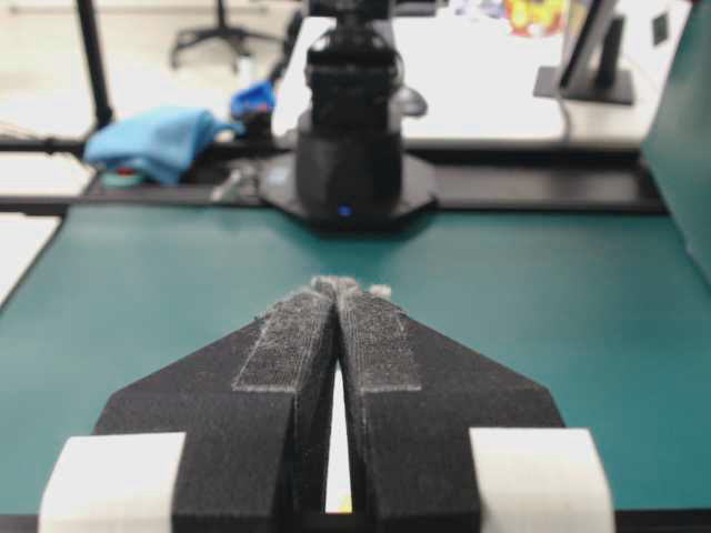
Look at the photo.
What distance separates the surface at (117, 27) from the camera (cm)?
~397.4 cm
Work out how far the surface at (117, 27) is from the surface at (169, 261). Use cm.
~369.7 cm
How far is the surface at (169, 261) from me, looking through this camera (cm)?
~72.0 cm
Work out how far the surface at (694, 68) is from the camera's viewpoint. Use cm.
~75.8 cm
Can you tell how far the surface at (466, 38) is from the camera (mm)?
~1571 mm
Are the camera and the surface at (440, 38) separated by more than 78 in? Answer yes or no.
no
